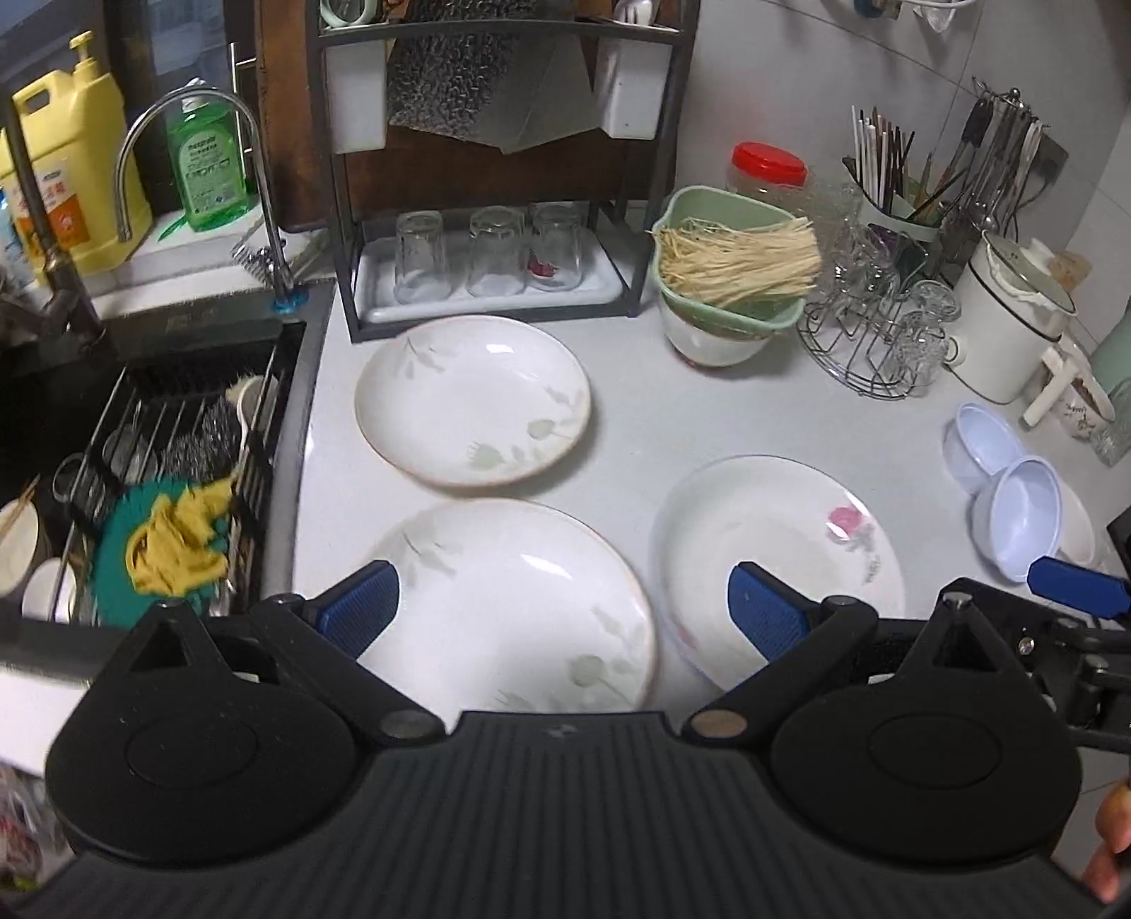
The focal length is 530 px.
To shove the white electric pot near (1003, 365) toward the middle of the image, which side of it do you press on, left or right? right
If the dish rack near (159, 400) were dragged vertically to the bottom of the photo, would the bottom-right quarter contain it? no
Rotating the image by a full turn, which half holds the white electric pot near (1003, 365), right or left? right
